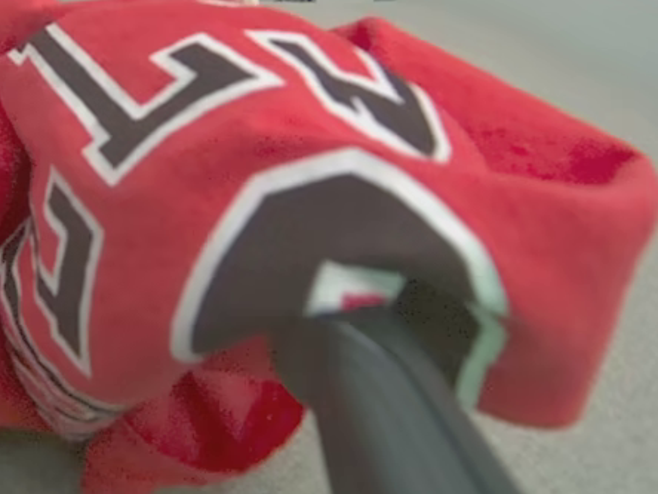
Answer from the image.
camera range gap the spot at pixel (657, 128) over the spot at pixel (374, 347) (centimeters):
66.3
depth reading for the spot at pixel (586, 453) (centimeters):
30.3
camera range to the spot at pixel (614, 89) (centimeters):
79.6
